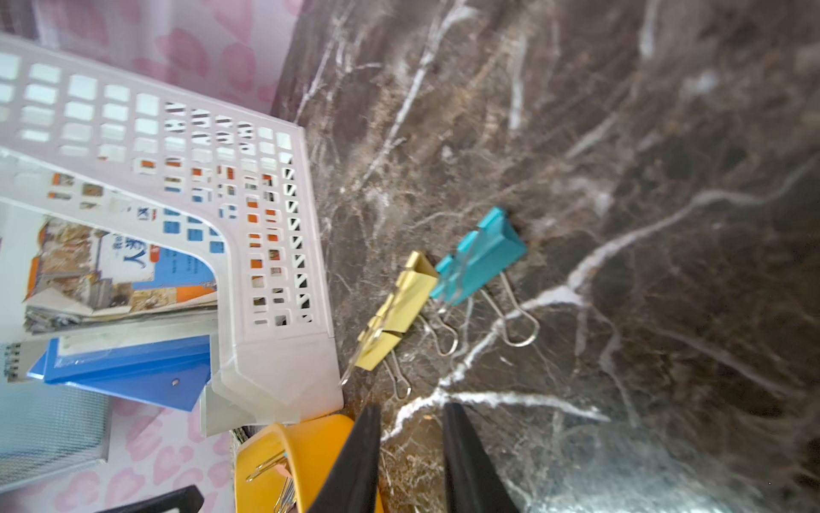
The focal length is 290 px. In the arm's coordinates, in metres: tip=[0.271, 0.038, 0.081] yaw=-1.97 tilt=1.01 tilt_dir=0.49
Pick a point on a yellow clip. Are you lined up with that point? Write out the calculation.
Yellow clip: pixel (397, 314)
Spot straight below the gripper: (523, 379)
Error right in the picture ≈ -0.076 m
Error up in the picture ≈ 0.026 m
Picture right, in the arm's axes = (cos(yaw), sin(yaw)) = (cos(-1.97), sin(-1.97)) = (-0.389, -0.921)
Picture up, in the arm's axes = (-sin(yaw), cos(yaw)) = (0.921, -0.389)
Move = error right * picture right + error up * picture up = -0.076 * (-0.389, -0.921) + 0.026 * (0.921, -0.389) = (0.054, 0.060) m
New position = tip + move = (0.271, 0.038) + (0.054, 0.060) = (0.325, 0.098) m
Distance to move = sqrt(0.054^2 + 0.060^2) = 0.081 m
Lined up (within 0.02 m)? 0.081 >= 0.02, so no
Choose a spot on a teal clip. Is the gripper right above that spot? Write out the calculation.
Teal clip: pixel (491, 248)
Spot straight below the gripper: (523, 379)
Error right in the picture ≈ -0.001 m
Error up in the picture ≈ 0.058 m
Picture right, in the arm's axes = (cos(yaw), sin(yaw)) = (cos(-1.97), sin(-1.97)) = (-0.389, -0.921)
Picture up, in the arm's axes = (-sin(yaw), cos(yaw)) = (0.921, -0.389)
Move = error right * picture right + error up * picture up = -0.001 * (-0.389, -0.921) + 0.058 * (0.921, -0.389) = (0.054, -0.022) m
New position = tip + move = (0.271, 0.038) + (0.054, -0.022) = (0.325, 0.016) m
Distance to move = sqrt(0.054^2 + (-0.022)^2) = 0.058 m
Lined up (within 0.02 m)? 0.058 >= 0.02, so no
